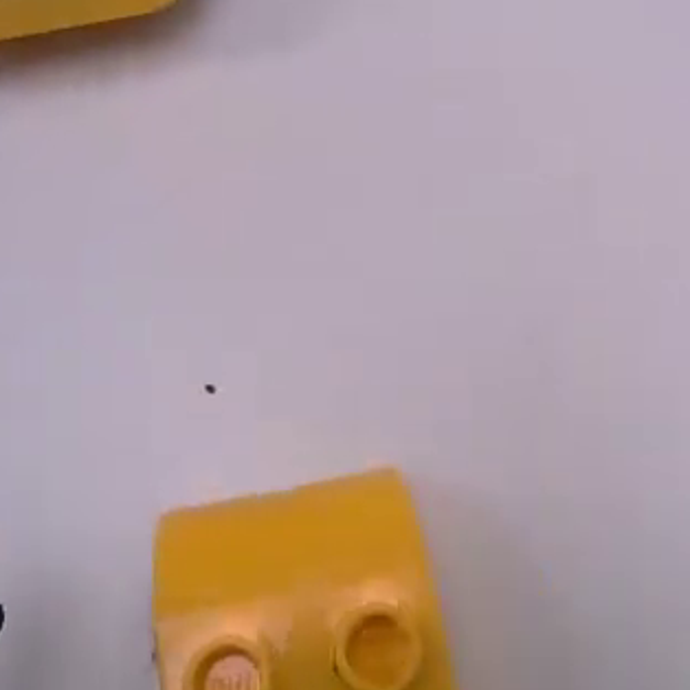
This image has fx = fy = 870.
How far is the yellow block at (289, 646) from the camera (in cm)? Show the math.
Actual size ≈ 3.1 cm
Endpoints: (158, 673), (440, 617)
Size in pixels = √((440 - 158)² + (673 - 617)²) = 288 px
Distance = focal length × actual size / size in pixels = 870 × 3.1 / 288 = 9.4 cm
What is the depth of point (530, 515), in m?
0.123
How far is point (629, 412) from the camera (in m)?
0.131
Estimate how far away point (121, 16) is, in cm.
16.0
